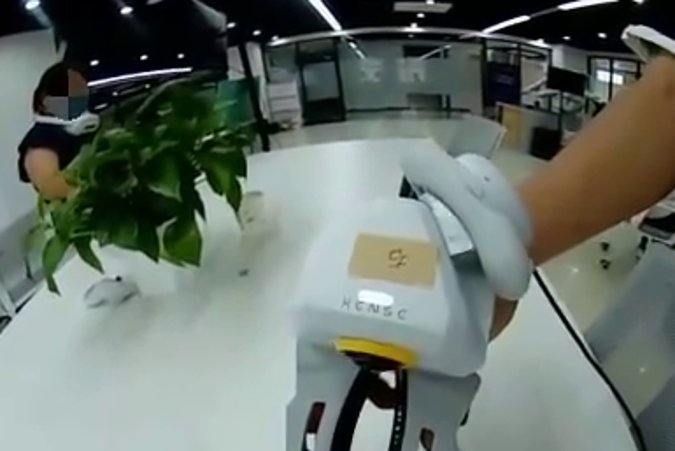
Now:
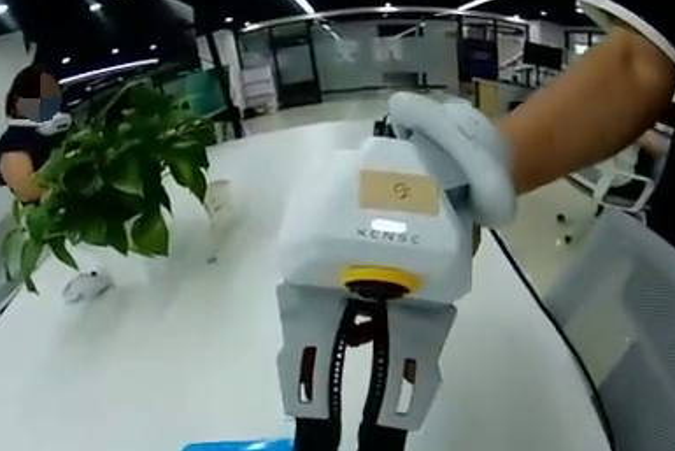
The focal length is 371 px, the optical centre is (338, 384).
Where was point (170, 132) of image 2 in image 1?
[208, 137]
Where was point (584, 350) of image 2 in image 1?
[623, 383]
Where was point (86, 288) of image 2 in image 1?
[110, 294]
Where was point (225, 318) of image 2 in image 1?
[259, 335]
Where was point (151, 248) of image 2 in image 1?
[182, 256]
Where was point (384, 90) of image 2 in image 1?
[408, 111]
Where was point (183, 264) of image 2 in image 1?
[213, 275]
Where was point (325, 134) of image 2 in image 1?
[347, 154]
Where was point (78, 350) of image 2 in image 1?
[98, 356]
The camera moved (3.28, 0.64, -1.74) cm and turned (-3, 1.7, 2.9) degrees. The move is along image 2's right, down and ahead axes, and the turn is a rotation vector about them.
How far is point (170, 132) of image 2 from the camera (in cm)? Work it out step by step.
Match in image 1: (208, 137)
Lens distortion: too large to triangulate
Estimated depth ≈ 41.5 cm
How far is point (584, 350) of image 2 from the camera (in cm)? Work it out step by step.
Match in image 1: (623, 383)
Lens distortion: too large to triangulate
Estimated depth ≈ 38.0 cm
